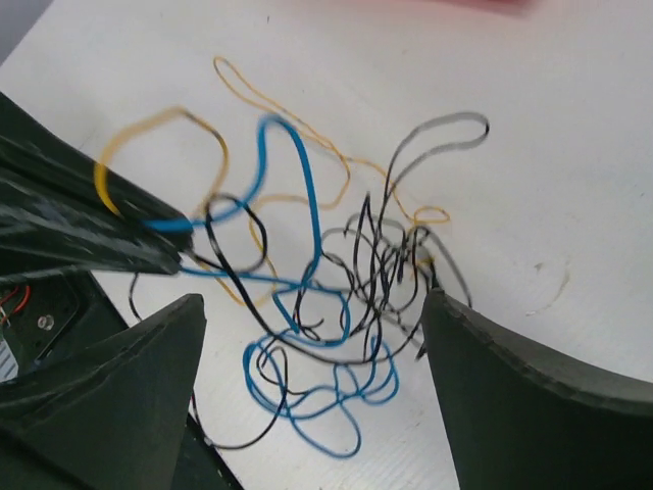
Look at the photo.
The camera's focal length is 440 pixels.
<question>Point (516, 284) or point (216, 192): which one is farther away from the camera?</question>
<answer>Point (216, 192) lies farther out.</answer>
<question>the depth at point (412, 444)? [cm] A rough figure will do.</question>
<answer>I'd estimate 26 cm.</answer>
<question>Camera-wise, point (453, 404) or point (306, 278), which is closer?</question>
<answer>Pretty sure it's point (453, 404).</answer>
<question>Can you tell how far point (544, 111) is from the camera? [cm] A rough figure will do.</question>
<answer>The depth is 29 cm.</answer>
